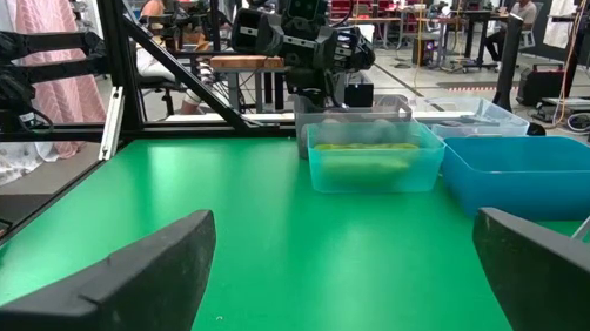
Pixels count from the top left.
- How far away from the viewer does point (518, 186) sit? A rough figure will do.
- 45 centimetres
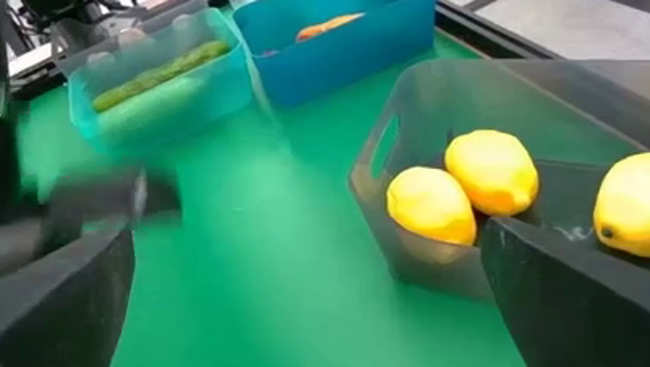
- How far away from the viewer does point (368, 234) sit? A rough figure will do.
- 40 centimetres
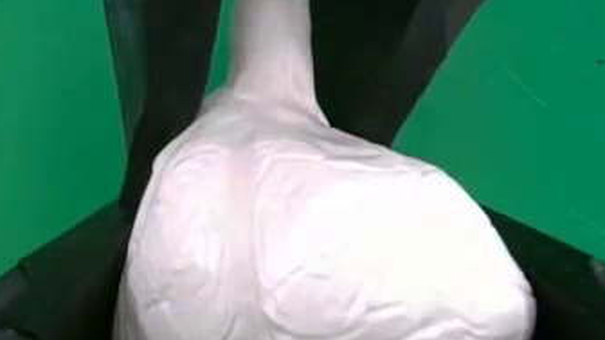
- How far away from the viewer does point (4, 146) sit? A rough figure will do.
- 16 centimetres
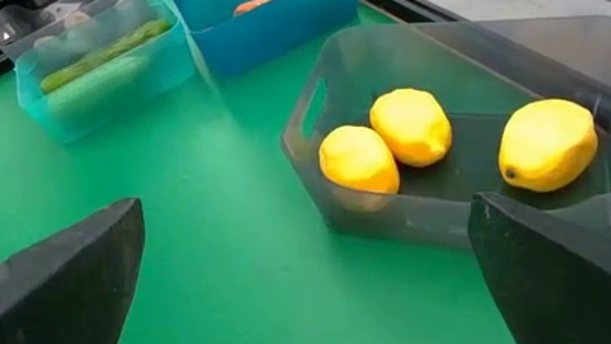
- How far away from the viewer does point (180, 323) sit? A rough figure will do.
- 35 centimetres
